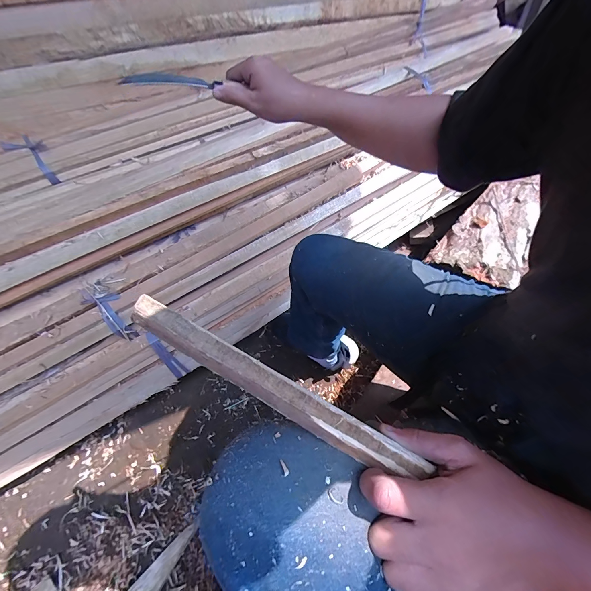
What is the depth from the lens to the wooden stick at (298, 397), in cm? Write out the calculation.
Opposite edges: (134, 306), (421, 479)
Actual span across the line of sight: about 25.5 cm
Span in the image = sqrt((421 - 134)^2 + (479 - 306)^2) = 335 px
Focal length: about 300 px
Depth = focal length * actual span / span in the image = 300 * 25.5 / 335 = 22.8 cm
